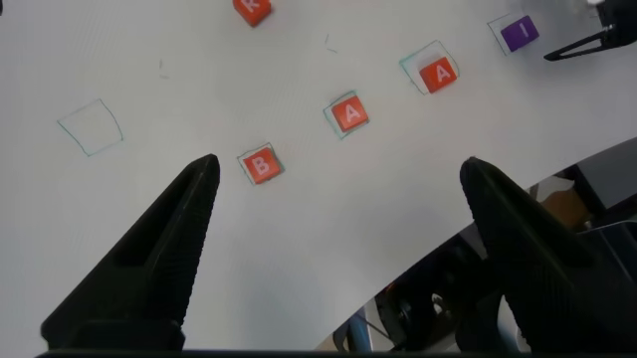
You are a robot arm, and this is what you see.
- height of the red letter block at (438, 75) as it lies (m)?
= 0.015
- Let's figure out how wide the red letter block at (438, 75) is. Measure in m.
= 0.034
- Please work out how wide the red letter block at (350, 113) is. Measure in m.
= 0.033
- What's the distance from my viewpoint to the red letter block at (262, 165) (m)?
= 0.341
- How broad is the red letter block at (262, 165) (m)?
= 0.030
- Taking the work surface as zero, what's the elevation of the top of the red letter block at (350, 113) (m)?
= 0.015
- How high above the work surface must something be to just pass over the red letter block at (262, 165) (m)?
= 0.016
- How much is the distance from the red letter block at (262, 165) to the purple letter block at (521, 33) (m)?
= 0.340
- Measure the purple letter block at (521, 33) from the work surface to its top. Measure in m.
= 0.016
